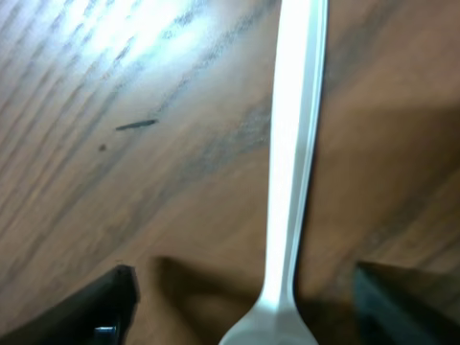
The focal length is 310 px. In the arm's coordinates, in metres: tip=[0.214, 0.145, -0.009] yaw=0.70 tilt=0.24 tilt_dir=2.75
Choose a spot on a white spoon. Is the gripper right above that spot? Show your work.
White spoon: pixel (270, 326)
Where the gripper would land: (239, 270)
Offset right in the picture ≈ 0.011 m
Offset up in the picture ≈ -0.012 m
Picture right, in the arm's axes = (cos(yaw), sin(yaw)) = (cos(0.70), sin(0.70)) = (0.765, 0.644)
Picture up, in the arm's axes = (-sin(yaw), cos(yaw)) = (-0.644, 0.765)
Move = offset right · picture right + offset up · picture up = 0.011 · (0.765, 0.644) + (-0.012) · (-0.644, 0.765) = (0.016, -0.002) m
Target = tip + move = (0.214, 0.145) + (0.016, -0.002) = (0.230, 0.143) m
Distance to move = √(0.016² + (-0.002)²) = 0.016 m
Lined up (within 0.02 m)? 0.016 < 0.02, so yes
